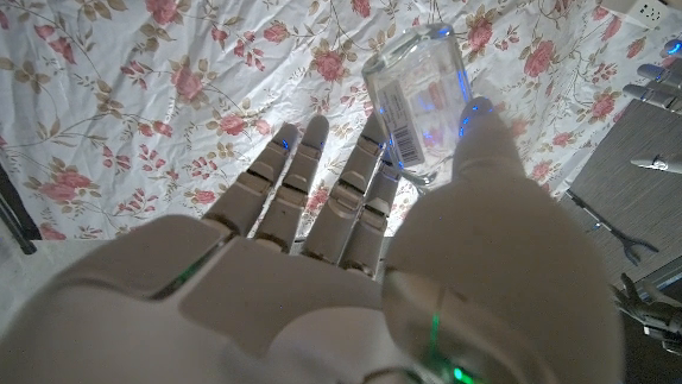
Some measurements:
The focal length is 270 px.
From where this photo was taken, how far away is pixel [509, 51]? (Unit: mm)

617 mm

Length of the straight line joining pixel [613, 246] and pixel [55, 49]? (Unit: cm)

247.2 cm

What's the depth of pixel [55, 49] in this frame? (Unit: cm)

44.1 cm

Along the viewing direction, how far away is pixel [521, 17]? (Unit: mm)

578 mm

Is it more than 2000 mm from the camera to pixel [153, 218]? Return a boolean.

false

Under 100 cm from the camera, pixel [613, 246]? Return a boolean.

false

